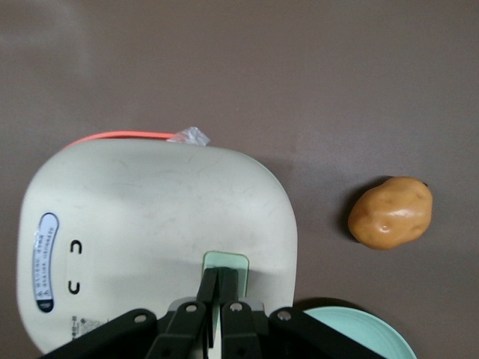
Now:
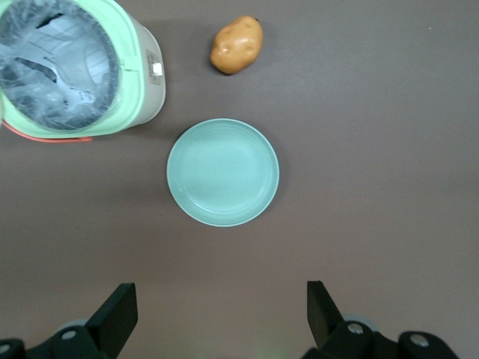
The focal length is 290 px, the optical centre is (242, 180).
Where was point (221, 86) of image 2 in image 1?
[348, 255]
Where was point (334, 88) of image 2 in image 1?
out of view
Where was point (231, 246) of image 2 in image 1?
out of view
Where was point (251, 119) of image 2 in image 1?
[383, 306]
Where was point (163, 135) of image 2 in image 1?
hidden
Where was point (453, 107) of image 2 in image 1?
out of view
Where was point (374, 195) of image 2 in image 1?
out of view
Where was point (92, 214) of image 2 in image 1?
out of view
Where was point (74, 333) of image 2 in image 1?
on the gripper
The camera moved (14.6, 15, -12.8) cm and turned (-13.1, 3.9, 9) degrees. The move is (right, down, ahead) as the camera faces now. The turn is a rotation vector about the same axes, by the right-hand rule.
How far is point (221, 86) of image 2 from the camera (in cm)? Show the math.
Match in image 1: (348, 255)
Lens distortion: small
Corrected for the turn = (348, 255) rotated by (13.1, -3.9, -9) degrees = (329, 171)
Disparity in x = 329 - 221 = 108 px
Pixels from centre = 329 - 242 = 87 px
Depth = (focal length · move right - pixels from centre · move ahead) / disparity = (290 · 14.6 - 87 · (-12.8)) / 108 = (4234 - (-1113.6)) / 108 = 5347.6 / 108 = 49.5 cm
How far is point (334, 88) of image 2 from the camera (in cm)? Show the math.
Match in image 1: out of view, so can't triangulate
Depth ≈ 49.6 cm
